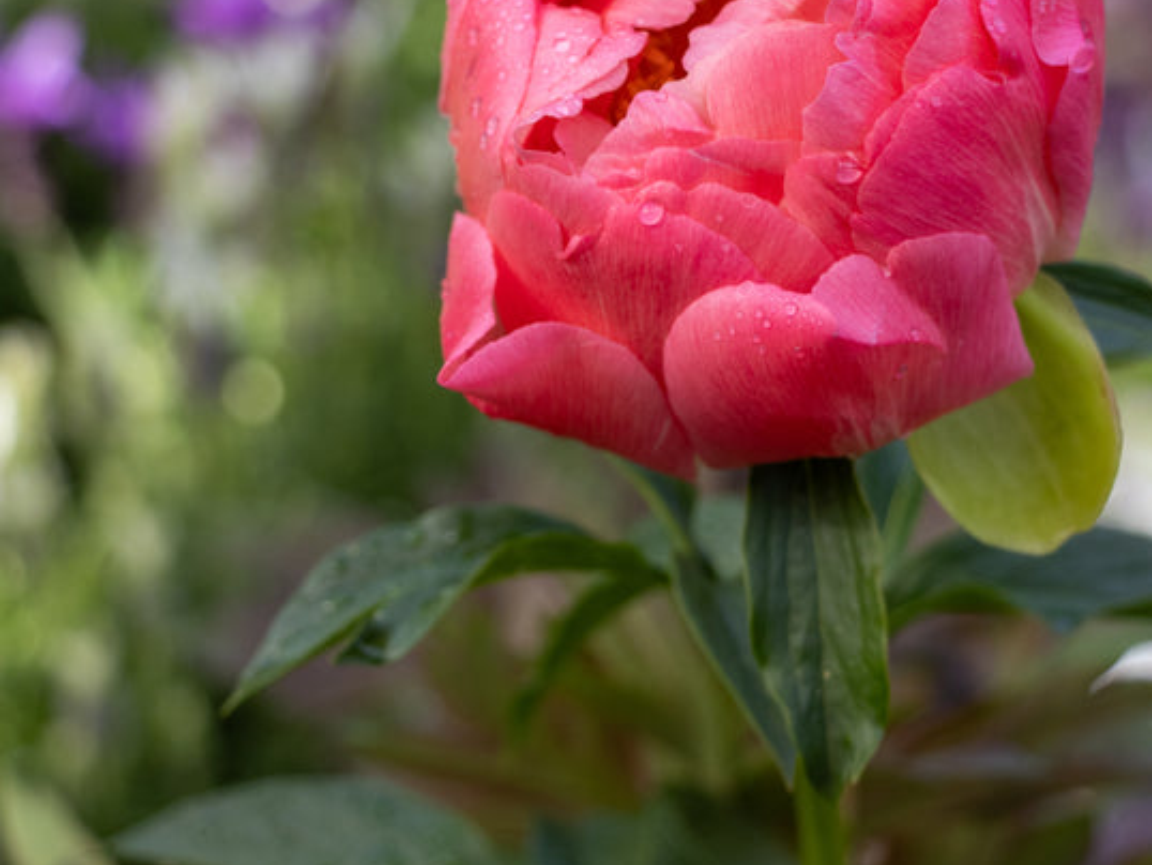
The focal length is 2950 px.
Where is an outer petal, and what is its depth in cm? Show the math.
Position in the image: (844, 356)
Opposite edges: (673, 403), (1011, 309)
Size in pixels = sqrt((1011 - 673)**2 + (403 - 309)**2) = 351 px
Physical size ~ 4.4 cm
Depth = focal length * physical size / size in pixels = 2950 * 4.4 / 351 = 37.0 cm
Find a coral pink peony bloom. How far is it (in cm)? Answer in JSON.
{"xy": [769, 95], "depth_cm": 36.9}
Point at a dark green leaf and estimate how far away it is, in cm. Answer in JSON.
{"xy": [360, 861], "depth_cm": 45.9}
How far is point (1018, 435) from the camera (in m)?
0.396
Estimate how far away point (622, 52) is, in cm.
37.5
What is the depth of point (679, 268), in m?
0.366
